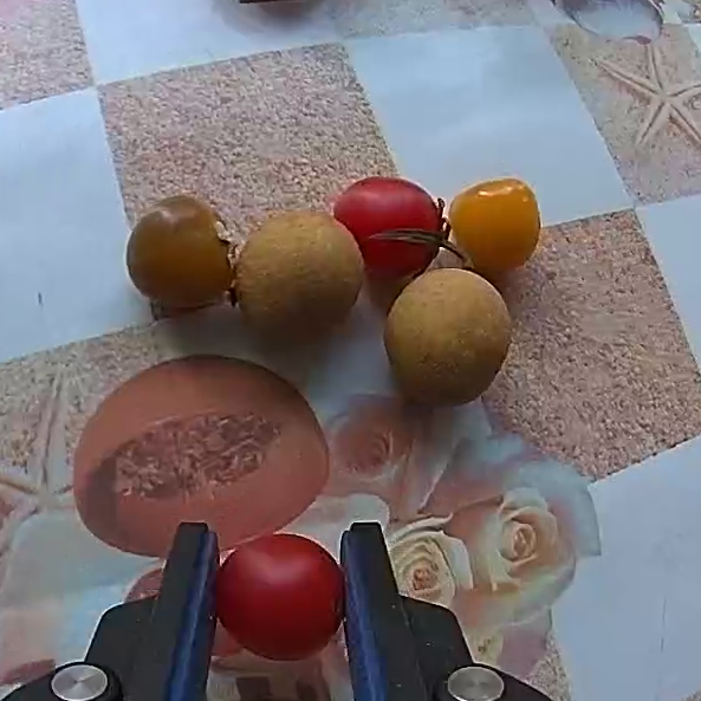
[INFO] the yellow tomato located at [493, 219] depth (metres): 0.155
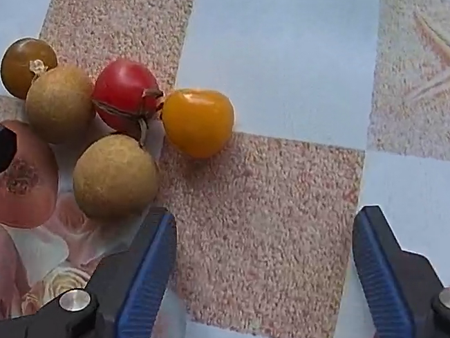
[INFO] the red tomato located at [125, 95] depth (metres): 0.126
